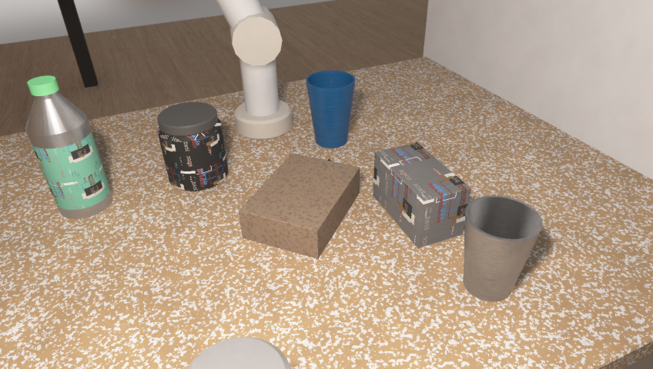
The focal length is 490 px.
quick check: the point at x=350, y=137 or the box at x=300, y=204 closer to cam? the box at x=300, y=204
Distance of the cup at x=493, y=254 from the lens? 468 mm
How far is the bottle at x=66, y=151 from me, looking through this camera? 591 mm
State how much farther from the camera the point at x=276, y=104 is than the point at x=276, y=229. 240 mm
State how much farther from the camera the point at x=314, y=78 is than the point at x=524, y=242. 316 mm
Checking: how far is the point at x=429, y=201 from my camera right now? 547 mm
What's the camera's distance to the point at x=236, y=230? 618 mm
